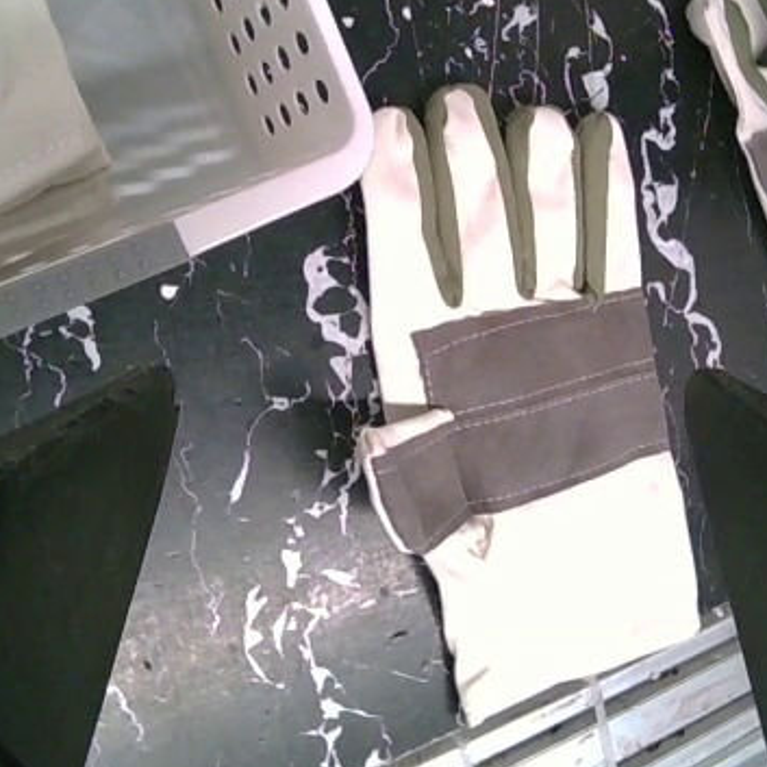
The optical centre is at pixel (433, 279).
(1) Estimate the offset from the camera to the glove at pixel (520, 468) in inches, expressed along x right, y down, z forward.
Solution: 1.4, 3.0, 13.5
